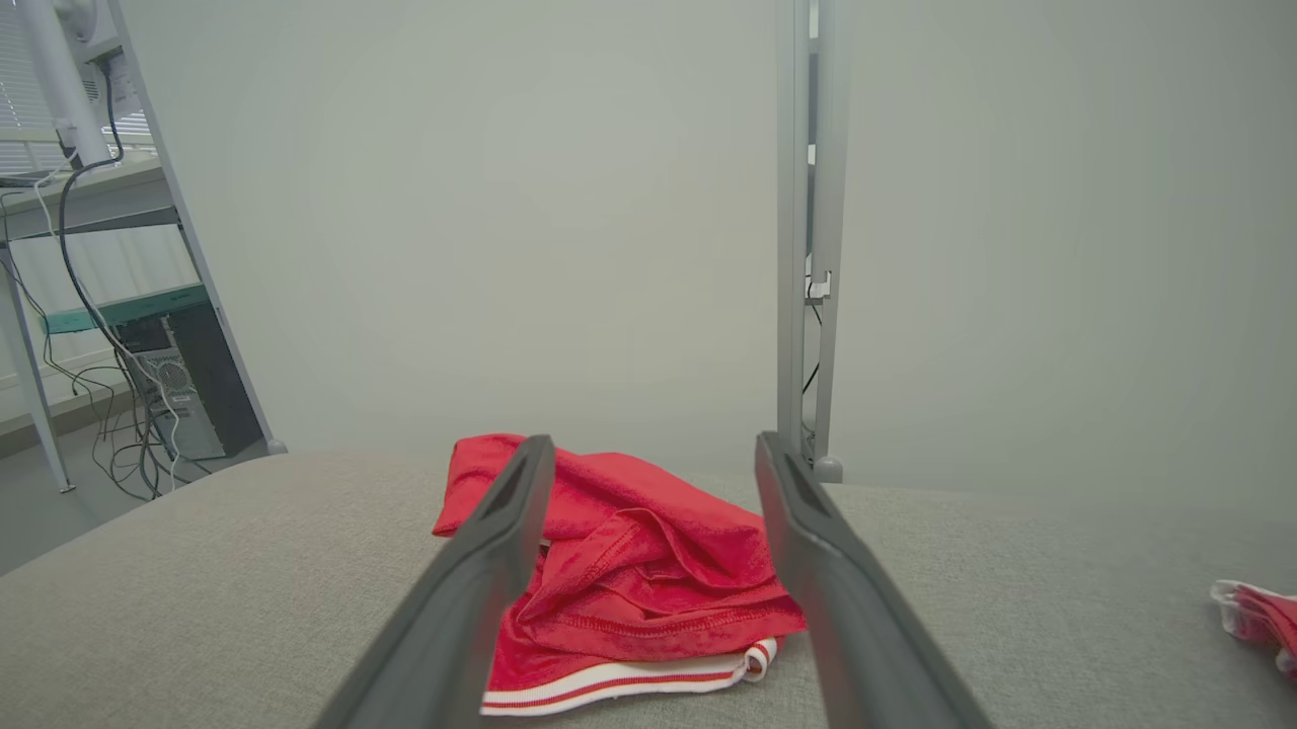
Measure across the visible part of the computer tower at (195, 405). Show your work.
True span ≈ 36.5 cm
Edge pixels: (160, 314), (216, 457)
Span in pixels = √((216 − 160)² + (457 − 314)²) = 154 px
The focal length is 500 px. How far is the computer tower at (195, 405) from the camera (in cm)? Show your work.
Distance from the camera = focal length × true span / span in pixels = 500 × 36.5 / 154 = 118.5 cm
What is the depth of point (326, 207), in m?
0.757
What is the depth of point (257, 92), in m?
0.717
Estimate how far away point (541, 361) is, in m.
0.755
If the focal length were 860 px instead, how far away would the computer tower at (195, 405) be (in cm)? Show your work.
Distance from the camera = focal length × true span / span in pixels = 860 × 36.5 / 154 = 203.8 cm
